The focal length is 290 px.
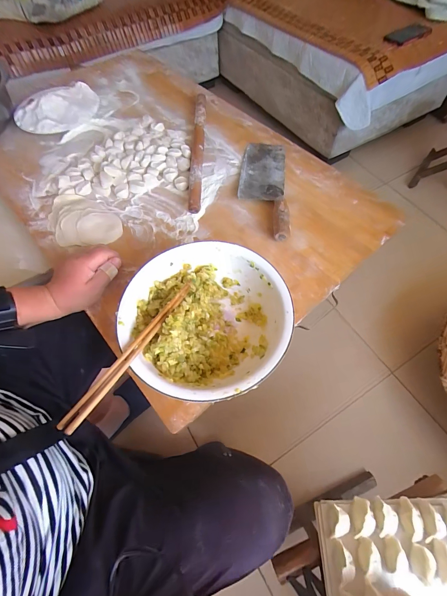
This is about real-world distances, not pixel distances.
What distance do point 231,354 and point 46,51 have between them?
157.0cm

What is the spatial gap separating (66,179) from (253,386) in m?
0.55

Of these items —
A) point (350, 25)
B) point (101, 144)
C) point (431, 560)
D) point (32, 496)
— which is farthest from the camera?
point (350, 25)

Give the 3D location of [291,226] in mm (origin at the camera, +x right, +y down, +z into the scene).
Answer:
(125, -130, 519)

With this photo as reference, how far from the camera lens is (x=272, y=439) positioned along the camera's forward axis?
3.022 ft

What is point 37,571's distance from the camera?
293 millimetres

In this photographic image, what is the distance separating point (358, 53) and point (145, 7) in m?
1.07

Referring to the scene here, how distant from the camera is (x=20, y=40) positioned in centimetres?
117.1

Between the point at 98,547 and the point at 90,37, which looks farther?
the point at 90,37

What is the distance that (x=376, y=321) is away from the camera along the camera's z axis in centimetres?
88.5

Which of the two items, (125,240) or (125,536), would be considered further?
(125,240)

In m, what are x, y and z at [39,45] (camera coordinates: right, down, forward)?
(-0.781, -1.072, 1.222)

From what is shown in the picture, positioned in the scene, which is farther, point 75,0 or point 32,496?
point 75,0

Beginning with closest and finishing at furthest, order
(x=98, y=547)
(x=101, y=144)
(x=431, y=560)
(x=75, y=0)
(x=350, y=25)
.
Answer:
1. (x=98, y=547)
2. (x=431, y=560)
3. (x=101, y=144)
4. (x=350, y=25)
5. (x=75, y=0)

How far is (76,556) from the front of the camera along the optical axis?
346 mm

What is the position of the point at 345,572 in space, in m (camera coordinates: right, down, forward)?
(0.170, 0.380, 0.401)

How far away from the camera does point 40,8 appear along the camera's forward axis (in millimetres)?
1197

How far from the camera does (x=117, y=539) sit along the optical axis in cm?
35.8

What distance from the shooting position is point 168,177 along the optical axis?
1.960 ft

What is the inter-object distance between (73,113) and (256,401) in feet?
3.13

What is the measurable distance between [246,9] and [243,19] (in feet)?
0.15

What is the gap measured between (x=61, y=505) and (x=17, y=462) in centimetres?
7.5

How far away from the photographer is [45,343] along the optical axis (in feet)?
1.61
